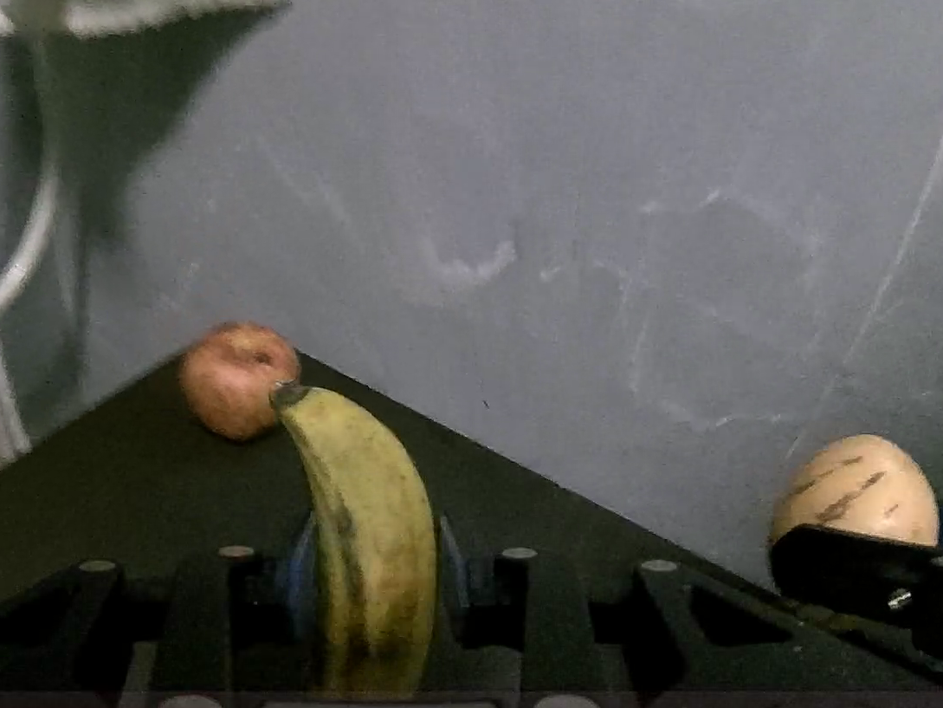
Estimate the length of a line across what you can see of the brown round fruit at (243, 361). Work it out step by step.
Actual span ≈ 6.6 cm
Opposite edges: (210, 430), (261, 325)
Span in pixels = sqrt((261 - 210)^2 + (430 - 325)^2) = 117 px
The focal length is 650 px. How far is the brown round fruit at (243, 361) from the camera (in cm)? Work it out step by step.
Depth = focal length * actual span / span in pixels = 650 * 6.6 / 117 = 36.7 cm
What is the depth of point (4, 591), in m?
0.263
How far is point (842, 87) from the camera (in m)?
0.197
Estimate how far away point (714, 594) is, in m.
0.086
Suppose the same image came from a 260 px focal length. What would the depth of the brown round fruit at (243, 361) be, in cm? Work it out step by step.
Depth = focal length * actual span / span in pixels = 260 * 6.6 / 117 = 14.7 cm
